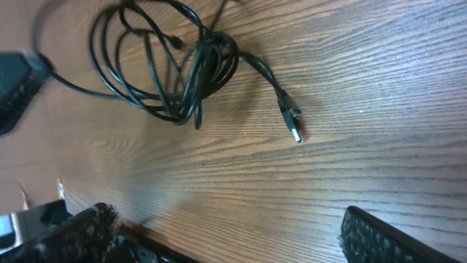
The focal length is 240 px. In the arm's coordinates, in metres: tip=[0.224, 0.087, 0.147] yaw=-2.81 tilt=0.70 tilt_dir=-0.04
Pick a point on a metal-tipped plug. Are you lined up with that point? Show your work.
Metal-tipped plug: at (290, 112)
Spot straight below the gripper: (339, 142)
Gap right in the picture ≈ -0.046 m
Gap up in the picture ≈ 0.025 m
Picture right, in the arm's axes = (cos(yaw), sin(yaw)) = (cos(-2.81), sin(-2.81)) = (-0.946, -0.326)
Picture up, in the arm's axes = (-sin(yaw), cos(yaw)) = (0.326, -0.946)
Move = gap right × picture right + gap up × picture up = -0.046 × (-0.946, -0.326) + 0.025 × (0.326, -0.946) = (0.052, -0.009) m
New position = tip + move = (0.224, 0.087) + (0.052, -0.009) = (0.276, 0.078) m
Distance to move = √(0.052² + (-0.009)²) = 0.053 m
Lined up (within 0.02 m)? 0.053 ≥ 0.02, so no
